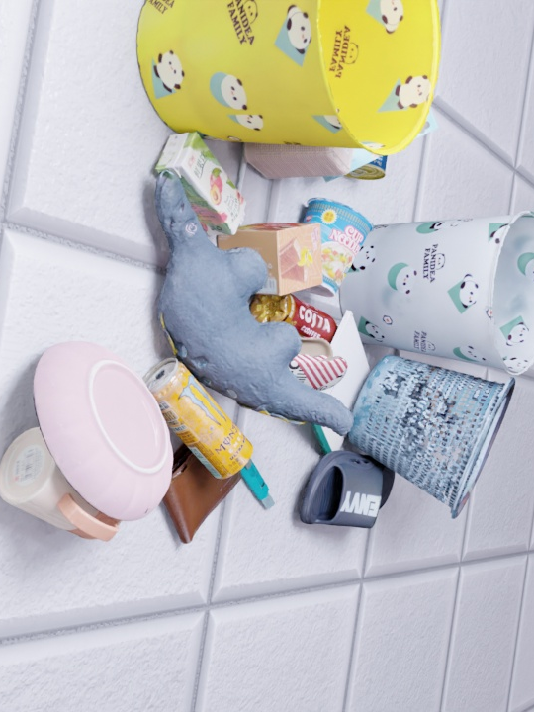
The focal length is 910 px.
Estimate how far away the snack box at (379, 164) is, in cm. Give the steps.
Endpoints: (325, 180), (437, 123)
True size ≈ 16.8 cm
Apparent size = √((437 − 325)² + (180 − 123)²) = 126 px
Depth = focal length × true size / apparent size = 910 × 16.8 / 126 = 121.3 cm
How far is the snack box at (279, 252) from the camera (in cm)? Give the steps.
Endpoints: (217, 244), (321, 244)
True size ≈ 12.8 cm
Apparent size = 321 − 217 = 104 px
Depth = focal length × true size / apparent size = 910 × 12.8 / 104 = 112.0 cm
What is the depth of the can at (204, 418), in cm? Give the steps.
Endpoints: (151, 368), (240, 471)
True size ≈ 15.4 cm
Apparent size = √((240 − 151)² + (471 − 368)²) = 136 px
Depth = focal length × true size / apparent size = 910 × 15.4 / 136 = 103.0 cm
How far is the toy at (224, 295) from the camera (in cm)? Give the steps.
Endpoints: (160, 176), (299, 422)
True size ≈ 31.7 cm
Apparent size = √((299 − 160)² + (422 − 176)²) = 283 px
Depth = focal length × true size / apparent size = 910 × 31.7 / 283 = 101.9 cm
